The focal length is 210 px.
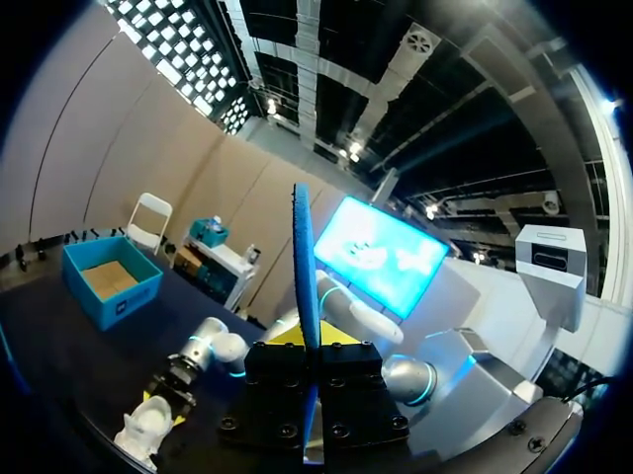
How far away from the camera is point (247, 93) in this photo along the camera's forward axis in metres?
5.75

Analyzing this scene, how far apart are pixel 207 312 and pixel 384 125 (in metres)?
5.31

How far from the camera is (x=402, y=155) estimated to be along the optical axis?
5.13 metres

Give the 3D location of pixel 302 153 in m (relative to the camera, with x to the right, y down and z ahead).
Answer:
(-0.482, -3.310, 7.330)

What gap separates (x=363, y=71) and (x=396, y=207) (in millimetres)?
5253

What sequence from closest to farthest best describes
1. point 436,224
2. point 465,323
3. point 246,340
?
1. point 246,340
2. point 465,323
3. point 436,224

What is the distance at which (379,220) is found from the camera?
1.68 m

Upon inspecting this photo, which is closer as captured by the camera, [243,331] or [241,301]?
[243,331]

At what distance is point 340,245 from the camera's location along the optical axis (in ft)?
6.04

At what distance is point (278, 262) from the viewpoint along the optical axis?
232.3cm

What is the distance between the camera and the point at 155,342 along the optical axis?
51.4 centimetres

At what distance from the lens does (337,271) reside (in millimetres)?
1803

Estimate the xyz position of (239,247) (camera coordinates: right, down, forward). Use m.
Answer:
(-0.893, 0.065, 2.376)

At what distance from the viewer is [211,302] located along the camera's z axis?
994 mm

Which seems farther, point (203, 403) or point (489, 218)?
point (489, 218)

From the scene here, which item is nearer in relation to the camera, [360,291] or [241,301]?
[360,291]

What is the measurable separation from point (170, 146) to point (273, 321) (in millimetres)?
2464

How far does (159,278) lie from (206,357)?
43.1 centimetres

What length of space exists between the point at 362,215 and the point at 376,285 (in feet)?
2.00

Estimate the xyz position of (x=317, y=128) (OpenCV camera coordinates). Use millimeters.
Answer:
(97, -3764, 6239)

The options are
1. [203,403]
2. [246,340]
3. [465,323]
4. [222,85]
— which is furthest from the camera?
[222,85]

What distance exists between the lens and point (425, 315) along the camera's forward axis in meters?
2.13

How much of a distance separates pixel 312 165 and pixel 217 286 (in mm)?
6469
